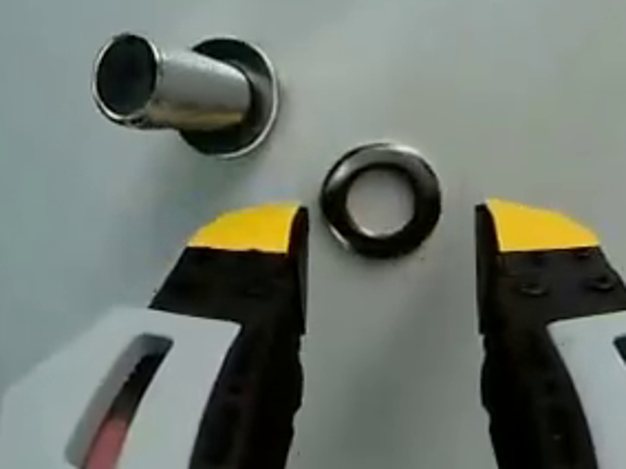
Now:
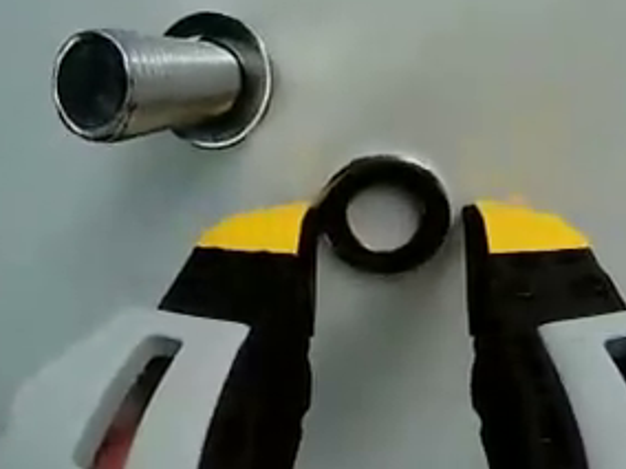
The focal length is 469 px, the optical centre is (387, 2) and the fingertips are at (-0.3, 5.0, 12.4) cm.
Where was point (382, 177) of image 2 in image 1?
[376, 162]
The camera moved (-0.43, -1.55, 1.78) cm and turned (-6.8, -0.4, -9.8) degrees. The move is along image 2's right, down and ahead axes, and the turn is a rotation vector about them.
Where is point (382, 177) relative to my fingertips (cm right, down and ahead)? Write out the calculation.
Match in image 1: (376, 162)
Lens distortion: small
With the camera's turn undone = (376, 162) rotated by (6.8, 0.4, 9.8) degrees = (358, 98)
Disparity in y = 98 − 177 = -79 px
Pixels from centre = 98 − 2 = 96 px
Depth = (focal length × move down − pixels from centre × move ahead) / disparity = (469 × (-1.55) − 96 × 1.78) / (-79) = (-726.95 − 170.88) / (-79) = -897.83 / (-79) = 11.4 cm
Right of the camera ≈ -0.1 cm
Down from the camera ≈ 4.5 cm
Offset = (right, down, depth) − fingertips = (-0.1, 4.5, 11.4) − (-0.3, 5.0, 12.4) = (0.2, -0.5, -1.0) cm
Between the fingers? yes
